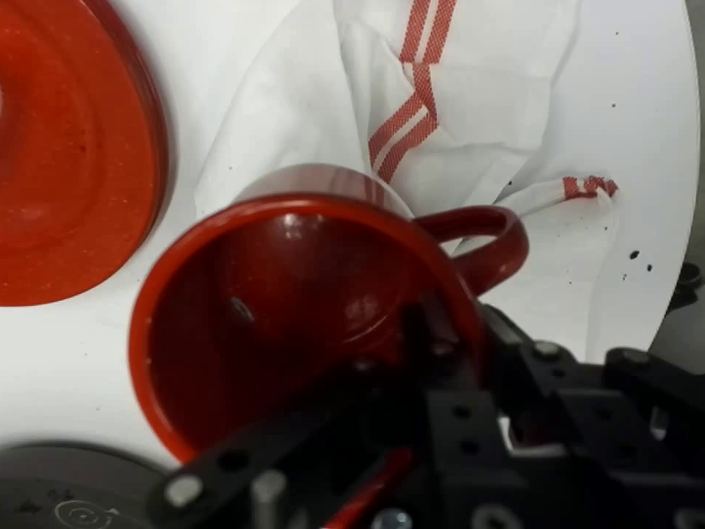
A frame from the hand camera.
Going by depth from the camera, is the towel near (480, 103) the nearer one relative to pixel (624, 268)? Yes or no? Yes
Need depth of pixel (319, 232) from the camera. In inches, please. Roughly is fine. 8 inches
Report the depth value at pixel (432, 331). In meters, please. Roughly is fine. 0.14 meters
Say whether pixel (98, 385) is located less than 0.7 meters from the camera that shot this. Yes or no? Yes
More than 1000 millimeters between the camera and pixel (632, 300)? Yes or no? No
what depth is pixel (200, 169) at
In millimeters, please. 366 millimeters
